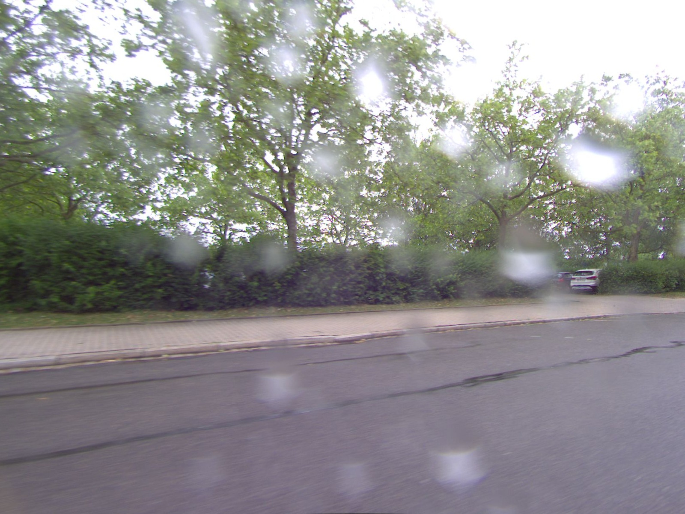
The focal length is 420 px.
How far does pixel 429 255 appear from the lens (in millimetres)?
16605

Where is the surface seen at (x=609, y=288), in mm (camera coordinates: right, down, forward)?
(15724, 1758, 24234)

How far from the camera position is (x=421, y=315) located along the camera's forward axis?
12410 millimetres

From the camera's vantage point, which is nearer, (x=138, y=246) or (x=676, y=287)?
(x=138, y=246)

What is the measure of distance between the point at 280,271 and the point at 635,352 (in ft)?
31.9

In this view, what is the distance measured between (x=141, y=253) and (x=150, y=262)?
35cm

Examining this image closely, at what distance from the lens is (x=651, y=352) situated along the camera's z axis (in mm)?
7427

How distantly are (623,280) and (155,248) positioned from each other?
79.3 feet

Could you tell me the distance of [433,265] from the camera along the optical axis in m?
16.4

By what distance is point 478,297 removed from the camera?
683 inches

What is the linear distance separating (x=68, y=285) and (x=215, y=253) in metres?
4.04

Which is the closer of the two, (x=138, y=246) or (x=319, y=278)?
(x=138, y=246)

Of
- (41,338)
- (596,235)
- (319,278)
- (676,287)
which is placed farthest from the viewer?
(596,235)

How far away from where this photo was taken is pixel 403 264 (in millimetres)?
15718

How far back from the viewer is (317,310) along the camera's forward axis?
12.9 m

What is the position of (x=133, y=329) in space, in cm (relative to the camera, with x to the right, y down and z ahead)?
(-463, 155, 954)

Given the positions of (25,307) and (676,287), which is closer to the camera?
(25,307)

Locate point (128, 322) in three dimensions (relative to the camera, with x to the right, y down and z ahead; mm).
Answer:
(-5104, 1511, 10290)

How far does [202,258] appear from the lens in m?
13.1

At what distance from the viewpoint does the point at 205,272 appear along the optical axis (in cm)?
1351

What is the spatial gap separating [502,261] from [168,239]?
13.1m

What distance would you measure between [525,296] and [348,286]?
892 cm

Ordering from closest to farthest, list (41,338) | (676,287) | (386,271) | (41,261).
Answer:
1. (41,338)
2. (41,261)
3. (386,271)
4. (676,287)
